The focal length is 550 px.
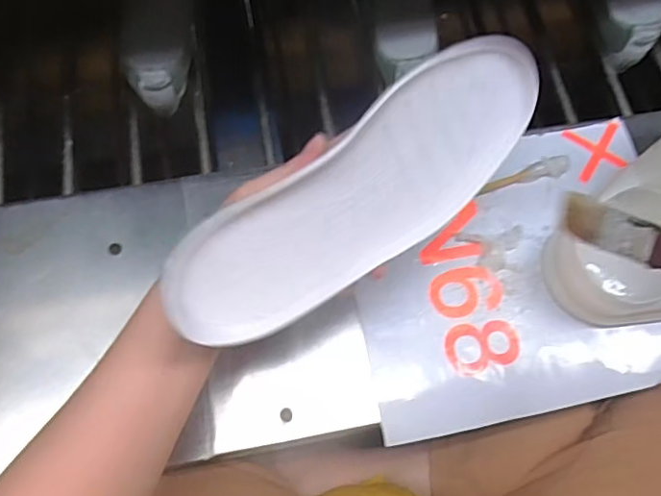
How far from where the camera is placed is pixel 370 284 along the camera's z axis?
0.461 meters

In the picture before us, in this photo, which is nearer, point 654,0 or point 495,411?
point 495,411

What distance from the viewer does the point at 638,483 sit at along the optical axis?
0.478 meters

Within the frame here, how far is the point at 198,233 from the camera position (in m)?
0.298

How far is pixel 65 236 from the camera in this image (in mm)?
474

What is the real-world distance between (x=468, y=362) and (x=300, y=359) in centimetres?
13.7

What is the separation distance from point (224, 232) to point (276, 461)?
313 mm

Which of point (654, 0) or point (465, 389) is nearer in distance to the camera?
point (465, 389)

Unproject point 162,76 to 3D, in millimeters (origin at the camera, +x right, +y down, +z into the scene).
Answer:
(-160, -164, 535)

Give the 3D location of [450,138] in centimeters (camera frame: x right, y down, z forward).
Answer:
(7.8, -7.1, 35.8)

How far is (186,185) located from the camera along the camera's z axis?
498mm

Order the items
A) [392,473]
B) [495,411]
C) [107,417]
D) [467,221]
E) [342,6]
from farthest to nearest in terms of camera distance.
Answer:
[342,6]
[392,473]
[467,221]
[495,411]
[107,417]

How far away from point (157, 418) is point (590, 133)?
448 millimetres

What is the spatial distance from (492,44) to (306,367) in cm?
27.5

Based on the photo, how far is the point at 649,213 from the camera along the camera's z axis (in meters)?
0.397

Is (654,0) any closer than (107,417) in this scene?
No

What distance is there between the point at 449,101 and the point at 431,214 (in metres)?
0.074

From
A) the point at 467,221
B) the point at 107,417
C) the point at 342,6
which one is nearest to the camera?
the point at 107,417

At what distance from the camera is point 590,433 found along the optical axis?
50.0 centimetres

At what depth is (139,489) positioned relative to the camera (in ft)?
1.118

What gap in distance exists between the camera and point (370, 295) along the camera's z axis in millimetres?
459

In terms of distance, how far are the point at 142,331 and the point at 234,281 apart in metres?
0.076

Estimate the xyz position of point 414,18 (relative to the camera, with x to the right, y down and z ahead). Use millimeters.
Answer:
(86, -233, 559)
